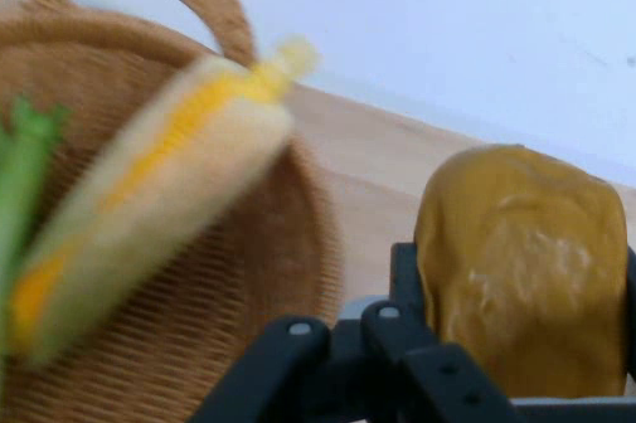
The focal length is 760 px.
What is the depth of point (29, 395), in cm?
37.3
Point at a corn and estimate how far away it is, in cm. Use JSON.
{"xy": [215, 127], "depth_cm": 31.2}
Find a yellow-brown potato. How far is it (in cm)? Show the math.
Position in the image: (520, 232)
Opposite edges: (420, 271), (625, 271)
Size in the image = 625 - 420 = 205 px
Actual size ~ 4.4 cm
Depth = focal length * actual size / size in the image = 760 * 4.4 / 205 = 16.3 cm
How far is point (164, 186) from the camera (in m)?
0.32
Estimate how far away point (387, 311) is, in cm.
14.7
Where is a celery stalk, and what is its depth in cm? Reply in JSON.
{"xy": [9, 212], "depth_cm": 35.7}
